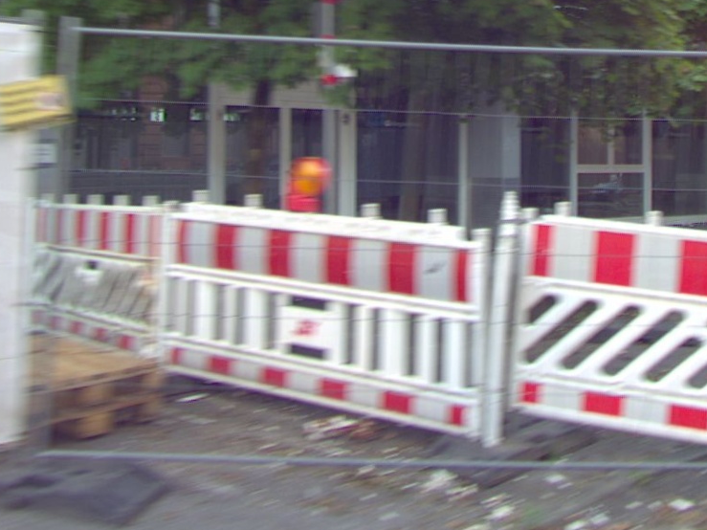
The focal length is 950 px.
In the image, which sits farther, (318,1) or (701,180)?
(701,180)

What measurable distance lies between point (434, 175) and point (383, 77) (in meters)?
8.97

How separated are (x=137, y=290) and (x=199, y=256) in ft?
2.26

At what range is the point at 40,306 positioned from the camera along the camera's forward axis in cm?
741

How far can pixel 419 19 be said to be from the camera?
6.44 meters

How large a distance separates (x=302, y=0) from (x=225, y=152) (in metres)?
6.60

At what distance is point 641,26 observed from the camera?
6326mm

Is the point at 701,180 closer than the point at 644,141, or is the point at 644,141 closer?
the point at 644,141

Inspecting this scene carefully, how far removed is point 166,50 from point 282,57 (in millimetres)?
1152

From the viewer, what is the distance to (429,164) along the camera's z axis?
1521 cm

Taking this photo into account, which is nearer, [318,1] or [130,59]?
[318,1]

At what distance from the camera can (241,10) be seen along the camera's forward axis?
6842mm

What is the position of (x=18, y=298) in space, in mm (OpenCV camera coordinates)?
(-2673, 236, 7810)

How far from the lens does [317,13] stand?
597 cm

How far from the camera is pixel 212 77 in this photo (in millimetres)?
6093

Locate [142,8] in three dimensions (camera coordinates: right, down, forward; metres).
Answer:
(-1.52, -1.78, 6.75)

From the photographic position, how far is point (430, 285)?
713 centimetres

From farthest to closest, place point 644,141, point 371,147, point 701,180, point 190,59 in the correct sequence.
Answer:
point 701,180 > point 644,141 > point 371,147 > point 190,59

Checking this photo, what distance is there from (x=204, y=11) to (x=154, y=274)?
2637mm

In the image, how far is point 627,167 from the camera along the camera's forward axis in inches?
708

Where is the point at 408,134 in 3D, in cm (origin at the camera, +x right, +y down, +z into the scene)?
(88, -199, 1484)

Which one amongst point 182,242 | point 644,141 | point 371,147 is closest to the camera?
point 182,242

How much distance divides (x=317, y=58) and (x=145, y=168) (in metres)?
6.45
